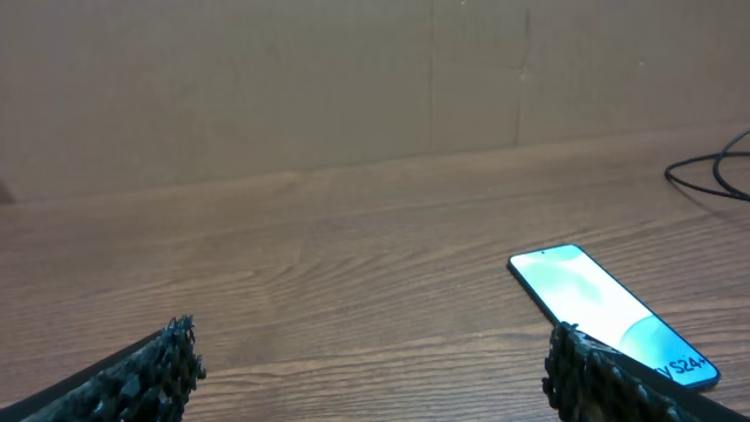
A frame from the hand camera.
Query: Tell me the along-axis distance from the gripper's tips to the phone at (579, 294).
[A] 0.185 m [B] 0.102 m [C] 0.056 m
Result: A
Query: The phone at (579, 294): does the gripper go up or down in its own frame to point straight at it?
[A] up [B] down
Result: B
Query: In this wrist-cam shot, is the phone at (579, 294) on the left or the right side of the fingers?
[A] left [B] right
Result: B
